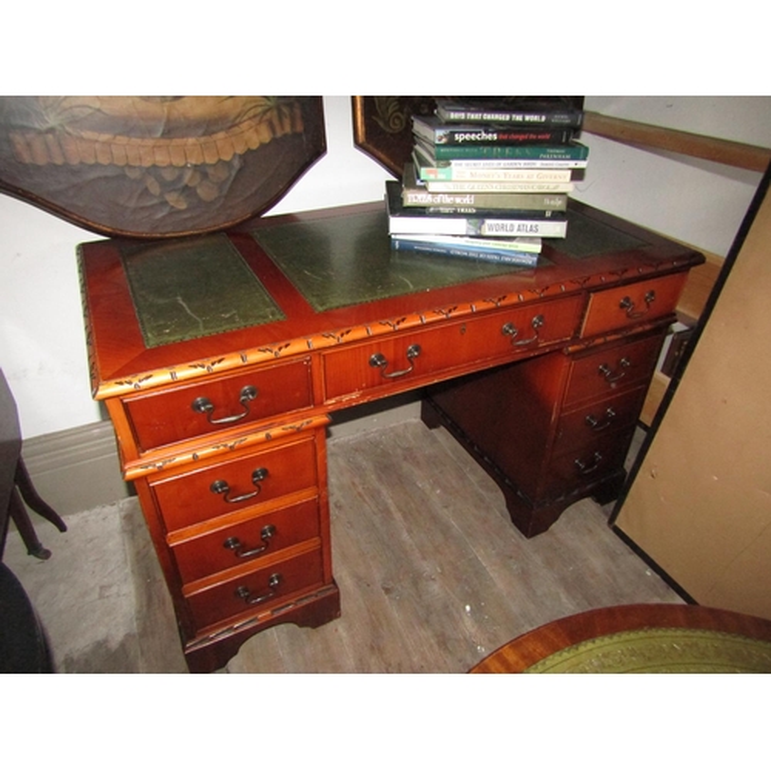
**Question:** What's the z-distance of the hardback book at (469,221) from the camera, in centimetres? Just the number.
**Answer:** 138.7

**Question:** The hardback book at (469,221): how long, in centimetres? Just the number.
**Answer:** 38.3

